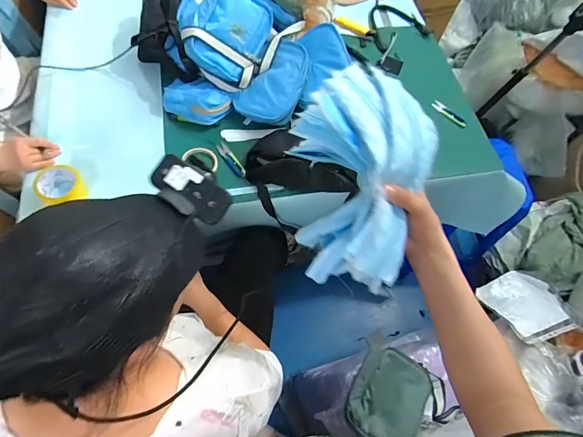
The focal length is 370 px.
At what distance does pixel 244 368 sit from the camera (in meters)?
0.550

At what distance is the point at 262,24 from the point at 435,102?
1.667 ft

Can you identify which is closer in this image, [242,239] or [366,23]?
[242,239]

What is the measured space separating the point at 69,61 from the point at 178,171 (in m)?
0.848

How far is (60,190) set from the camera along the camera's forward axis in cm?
84.9

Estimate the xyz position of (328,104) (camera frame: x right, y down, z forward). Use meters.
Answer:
(0.044, -0.139, 0.448)

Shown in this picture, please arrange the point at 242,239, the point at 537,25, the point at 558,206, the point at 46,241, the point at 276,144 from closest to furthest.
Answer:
the point at 46,241, the point at 276,144, the point at 242,239, the point at 558,206, the point at 537,25

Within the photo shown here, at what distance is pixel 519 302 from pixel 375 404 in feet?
1.769

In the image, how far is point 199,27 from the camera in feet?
2.864

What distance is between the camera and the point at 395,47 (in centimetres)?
109.3

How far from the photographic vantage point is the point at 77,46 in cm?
103.8

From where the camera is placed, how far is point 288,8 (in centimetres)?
101.7

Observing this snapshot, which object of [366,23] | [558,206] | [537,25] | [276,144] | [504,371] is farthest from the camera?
[537,25]

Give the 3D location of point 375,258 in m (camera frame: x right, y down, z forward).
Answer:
(0.106, 0.051, 0.469)

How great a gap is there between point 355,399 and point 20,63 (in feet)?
4.719

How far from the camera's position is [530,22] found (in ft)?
5.200

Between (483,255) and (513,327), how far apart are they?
40.9 centimetres

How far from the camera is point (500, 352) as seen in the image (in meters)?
0.455

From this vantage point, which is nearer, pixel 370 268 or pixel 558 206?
pixel 370 268

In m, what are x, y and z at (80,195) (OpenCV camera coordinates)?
(-0.481, -0.052, 0.823)

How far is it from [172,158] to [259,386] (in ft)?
1.199

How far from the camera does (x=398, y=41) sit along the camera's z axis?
110.2 centimetres

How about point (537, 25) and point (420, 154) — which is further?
point (537, 25)
